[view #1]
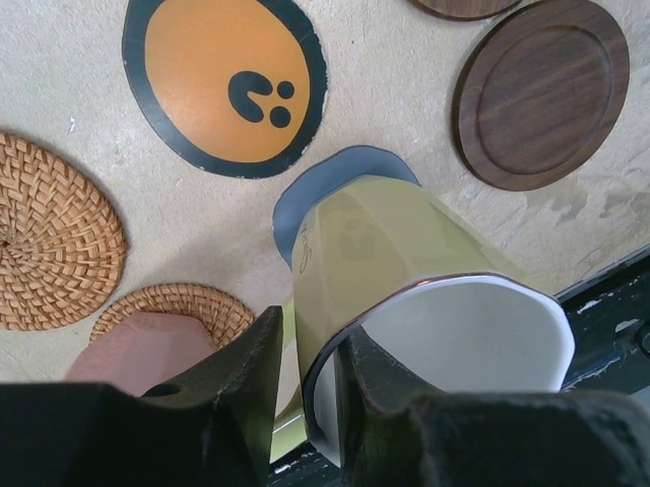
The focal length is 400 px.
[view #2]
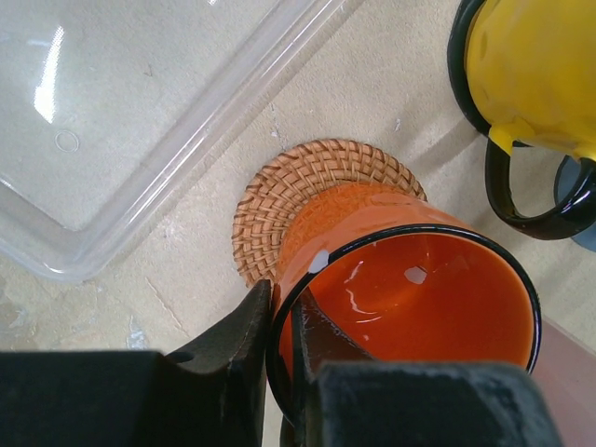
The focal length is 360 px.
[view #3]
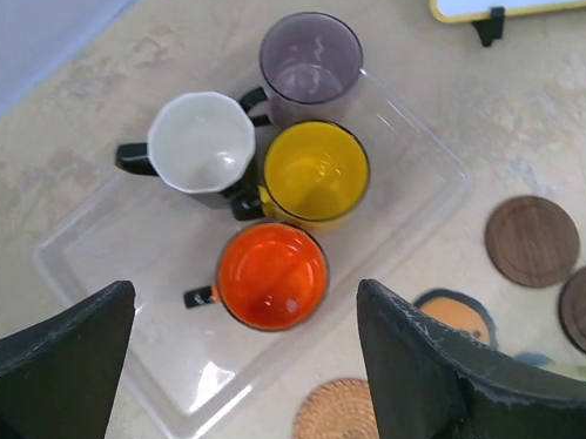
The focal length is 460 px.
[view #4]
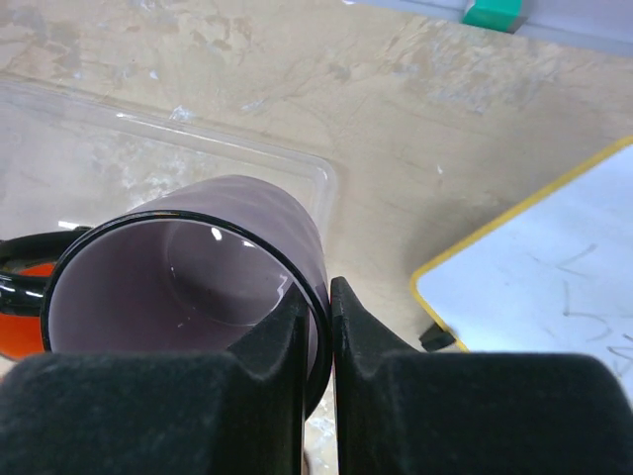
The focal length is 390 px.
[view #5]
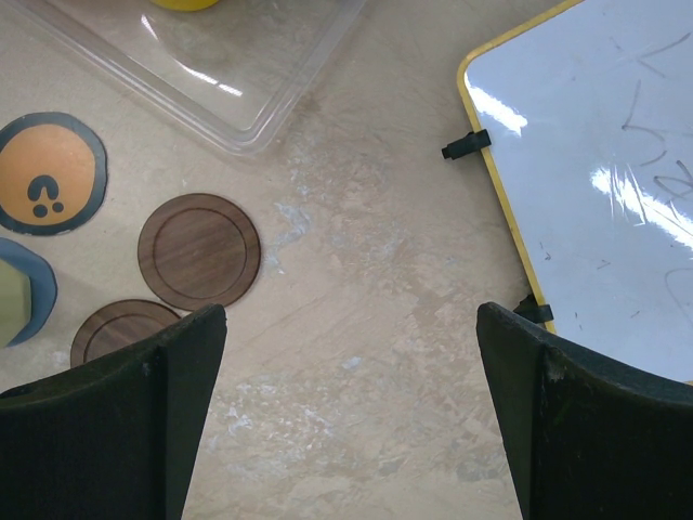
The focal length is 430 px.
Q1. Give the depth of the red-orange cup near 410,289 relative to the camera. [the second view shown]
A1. 18.2 centimetres

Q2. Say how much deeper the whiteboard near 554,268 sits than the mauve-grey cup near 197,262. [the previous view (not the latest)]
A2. 11.7 centimetres

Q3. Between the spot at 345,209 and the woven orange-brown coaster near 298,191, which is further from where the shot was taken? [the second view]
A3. the woven orange-brown coaster near 298,191

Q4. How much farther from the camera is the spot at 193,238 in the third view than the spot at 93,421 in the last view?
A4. 37.8 centimetres

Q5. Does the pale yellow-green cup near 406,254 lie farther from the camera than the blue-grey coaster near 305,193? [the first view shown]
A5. no

